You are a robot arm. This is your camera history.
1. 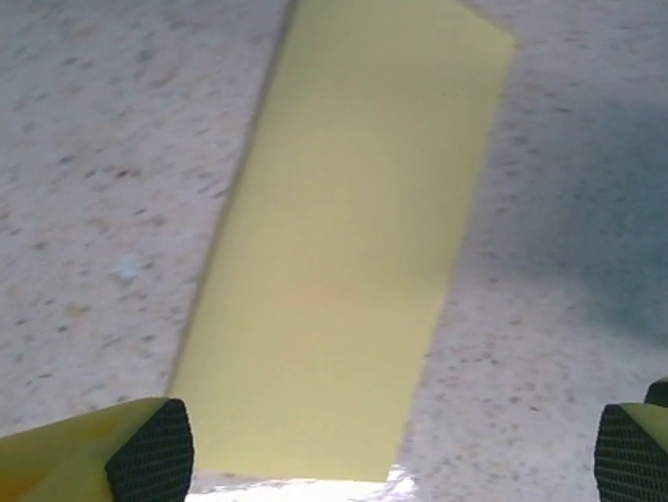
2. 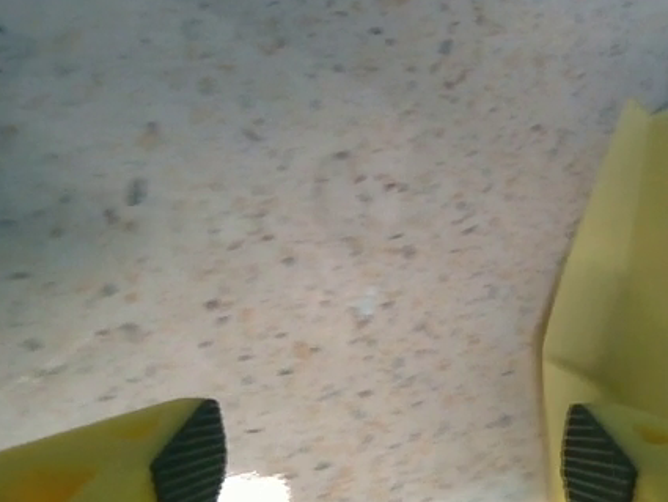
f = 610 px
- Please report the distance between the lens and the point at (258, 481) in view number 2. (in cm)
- Estimated at 15.2 cm.
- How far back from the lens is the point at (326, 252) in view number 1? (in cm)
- It's 23.0 cm away.
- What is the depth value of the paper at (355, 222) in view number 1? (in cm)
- Maybe 23.3 cm.
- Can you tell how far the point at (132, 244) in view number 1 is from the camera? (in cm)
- Depth: 20.6 cm.
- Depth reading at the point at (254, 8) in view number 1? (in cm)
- Maybe 21.1 cm.
